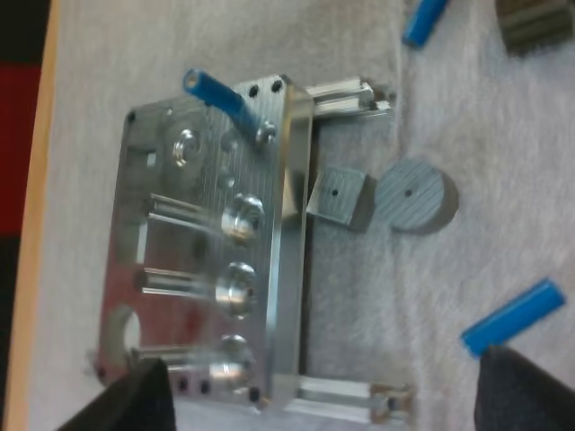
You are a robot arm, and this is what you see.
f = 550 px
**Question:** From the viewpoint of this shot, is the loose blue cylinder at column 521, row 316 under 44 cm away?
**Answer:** yes

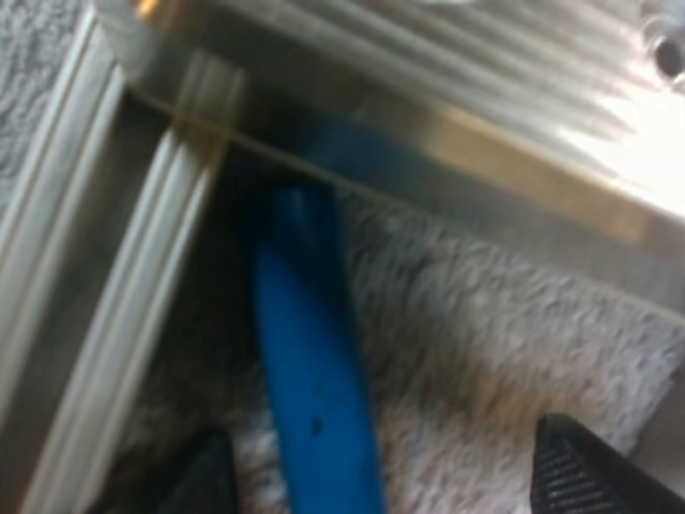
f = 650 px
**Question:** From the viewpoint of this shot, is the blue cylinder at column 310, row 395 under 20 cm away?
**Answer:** yes

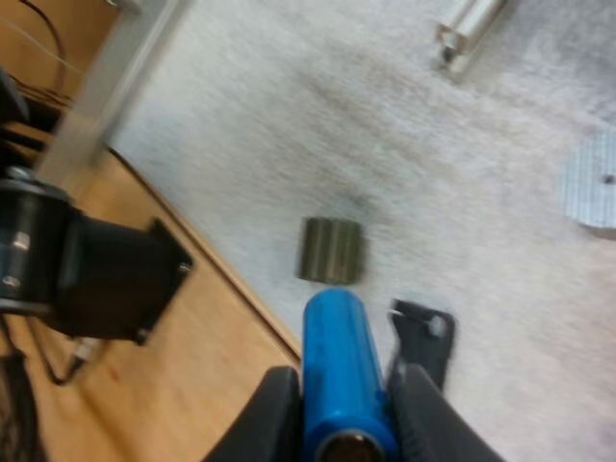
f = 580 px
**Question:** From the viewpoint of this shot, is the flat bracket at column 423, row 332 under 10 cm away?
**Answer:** no

